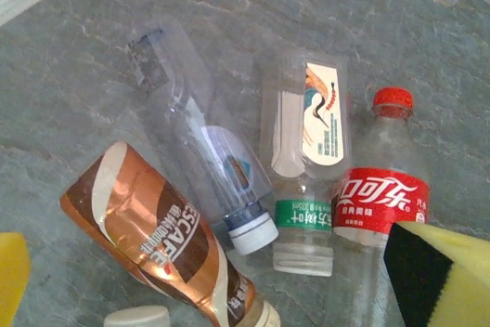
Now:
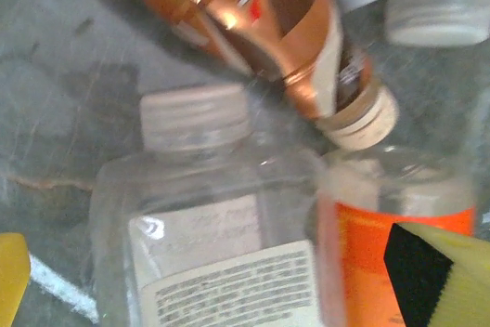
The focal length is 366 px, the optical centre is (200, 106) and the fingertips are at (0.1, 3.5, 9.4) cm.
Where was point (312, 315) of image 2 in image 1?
out of view
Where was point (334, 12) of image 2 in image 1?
[223, 262]
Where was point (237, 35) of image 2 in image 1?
[160, 281]
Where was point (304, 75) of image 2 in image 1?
[206, 303]
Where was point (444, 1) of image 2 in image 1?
[300, 252]
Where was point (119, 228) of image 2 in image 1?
out of view
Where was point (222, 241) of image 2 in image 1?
out of view
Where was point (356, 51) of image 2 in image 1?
[244, 284]
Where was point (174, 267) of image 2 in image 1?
out of view
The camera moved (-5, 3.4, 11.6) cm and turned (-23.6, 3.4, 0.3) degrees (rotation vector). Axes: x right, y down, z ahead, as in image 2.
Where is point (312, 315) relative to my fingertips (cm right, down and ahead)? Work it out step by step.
Match in image 1: out of view, so can't triangulate
Depth: about 12.7 cm
Right of the camera = (x - centre x) * depth / focal length = (312 - 200) * 12.7 / 366 = 3.9 cm
Down from the camera = (y - centre y) * depth / focal length = (315 - 106) * 12.7 / 366 = 7.3 cm
Offset = (right, down, depth) - fingertips = (3.9, 7.3, 12.7) - (0.1, 3.5, 9.4) = (3.8, 3.8, 3.3) cm
Would closing now pinch that exact spot? no
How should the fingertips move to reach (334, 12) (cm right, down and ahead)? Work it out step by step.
Match in image 1: (223, 262)
Lens distortion: small
Without the rotation = (223, 262) rotated by (23.6, -3.4, -0.3) degrees = (200, 102)
Disparity in x = 200 - 334 = -134 px
Pixels from centre = 200 - 200 = 0 px
Depth = (focal length * move right - pixels from centre * move ahead) / disparity = (366 * (-5) - 0 * 11.6) / (-134) = (-1830 - 0) / (-134) = -1830 / (-134) = 13.7 cm
Right of the camera = (x - centre x) * depth / focal length = (334 - 200) * 13.7 / 366 = 5.0 cm
Down from the camera = (y - centre y) * depth / focal length = (12 - 106) * 13.7 / 366 = -3.5 cm
Offset = (right, down, depth) - fingertips = (5.0, -3.5, 13.7) - (0.1, 3.5, 9.4) = (4.9, -7.0, 4.3) cm
Would closing now pinch that exact spot? no
